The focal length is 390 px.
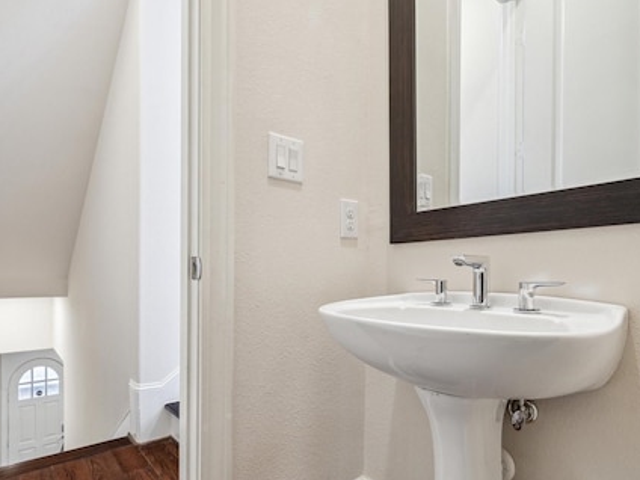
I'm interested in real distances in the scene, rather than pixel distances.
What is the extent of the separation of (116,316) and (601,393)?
2265 millimetres

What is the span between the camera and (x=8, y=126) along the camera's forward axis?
7.53ft

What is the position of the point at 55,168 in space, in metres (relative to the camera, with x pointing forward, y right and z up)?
(2.67, -1.89, 0.51)

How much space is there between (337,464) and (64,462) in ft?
4.27

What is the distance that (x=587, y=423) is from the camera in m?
0.86

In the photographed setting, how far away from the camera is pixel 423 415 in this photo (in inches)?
43.1

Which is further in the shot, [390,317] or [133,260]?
[133,260]

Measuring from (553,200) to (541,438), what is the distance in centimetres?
54

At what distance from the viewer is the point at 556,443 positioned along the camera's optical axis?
897 mm

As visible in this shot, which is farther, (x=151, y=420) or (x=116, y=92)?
(x=116, y=92)

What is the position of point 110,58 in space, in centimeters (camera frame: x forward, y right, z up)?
(230, -126, 108)

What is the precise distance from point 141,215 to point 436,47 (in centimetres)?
143

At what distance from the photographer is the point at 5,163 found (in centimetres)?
247

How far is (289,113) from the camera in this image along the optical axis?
3.50 feet

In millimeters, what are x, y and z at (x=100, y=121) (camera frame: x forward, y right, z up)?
(2571, -1490, 796)

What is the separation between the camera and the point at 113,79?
2.35 m

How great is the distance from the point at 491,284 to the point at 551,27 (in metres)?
0.64

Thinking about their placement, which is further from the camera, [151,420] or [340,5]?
[151,420]

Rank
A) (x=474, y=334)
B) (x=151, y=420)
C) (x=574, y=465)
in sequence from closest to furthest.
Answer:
1. (x=474, y=334)
2. (x=574, y=465)
3. (x=151, y=420)

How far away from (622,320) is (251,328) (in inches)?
29.3

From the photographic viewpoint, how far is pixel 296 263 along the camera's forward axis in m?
1.06

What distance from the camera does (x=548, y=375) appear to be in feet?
2.00

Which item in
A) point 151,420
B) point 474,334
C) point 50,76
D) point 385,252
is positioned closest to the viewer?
point 474,334
